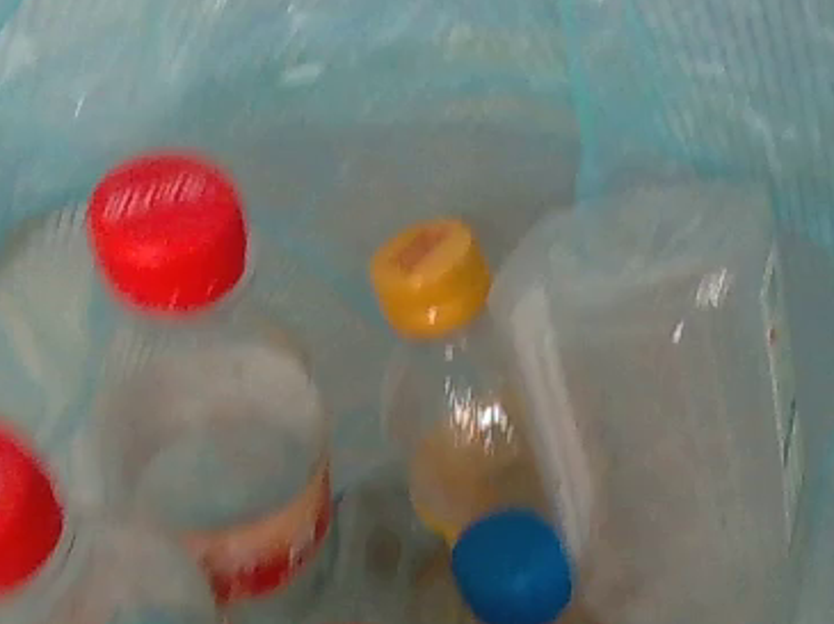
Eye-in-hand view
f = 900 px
### With the gripper camera view in mind, would the orange cap at [435, 275] be wider than 6 cm?
Options: No | Yes
No

### Which direction on screen, down or up, brings the blue cap at [510, 572] to the orange cap at [435, 275]?
Options: up | down
up

